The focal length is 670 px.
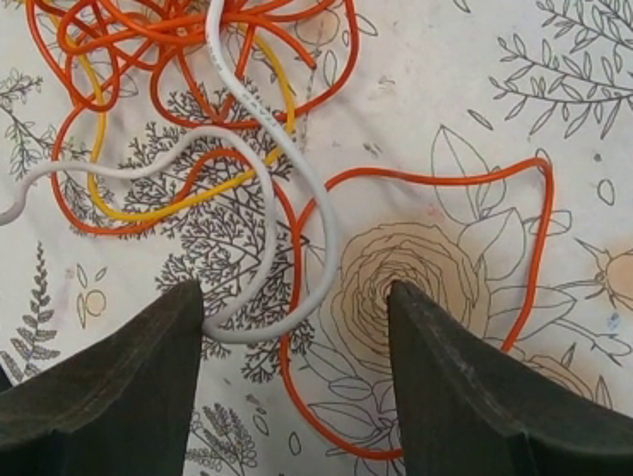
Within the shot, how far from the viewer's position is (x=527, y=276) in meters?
0.160

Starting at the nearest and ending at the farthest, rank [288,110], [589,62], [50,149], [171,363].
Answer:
[171,363], [589,62], [288,110], [50,149]

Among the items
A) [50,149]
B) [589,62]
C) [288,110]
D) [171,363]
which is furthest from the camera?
[50,149]

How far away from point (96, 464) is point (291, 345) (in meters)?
0.104

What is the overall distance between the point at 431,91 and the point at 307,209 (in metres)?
0.044

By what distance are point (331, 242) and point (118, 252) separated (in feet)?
0.216

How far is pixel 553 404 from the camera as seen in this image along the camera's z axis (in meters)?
0.082

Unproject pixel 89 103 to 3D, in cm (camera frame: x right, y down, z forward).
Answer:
(-6.8, -4.0, 19.8)

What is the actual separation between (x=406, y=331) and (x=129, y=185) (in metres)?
0.106

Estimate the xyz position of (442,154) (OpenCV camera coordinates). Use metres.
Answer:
(0.032, -0.021, 0.170)

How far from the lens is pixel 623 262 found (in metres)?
0.154

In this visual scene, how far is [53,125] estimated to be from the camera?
20.8cm

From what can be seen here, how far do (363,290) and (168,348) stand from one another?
0.233 ft

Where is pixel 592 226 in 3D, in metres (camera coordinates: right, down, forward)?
(0.064, -0.003, 0.157)

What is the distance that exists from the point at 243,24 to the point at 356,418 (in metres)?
0.111

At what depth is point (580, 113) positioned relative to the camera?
16.0 centimetres

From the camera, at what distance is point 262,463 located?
0.176m

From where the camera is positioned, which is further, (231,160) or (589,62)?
(231,160)

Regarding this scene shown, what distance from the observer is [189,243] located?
18.9 cm

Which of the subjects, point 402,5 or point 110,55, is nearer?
point 402,5

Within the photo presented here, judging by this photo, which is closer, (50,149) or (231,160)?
(231,160)

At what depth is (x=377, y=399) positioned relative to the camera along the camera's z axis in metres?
0.168

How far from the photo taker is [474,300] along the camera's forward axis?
164mm
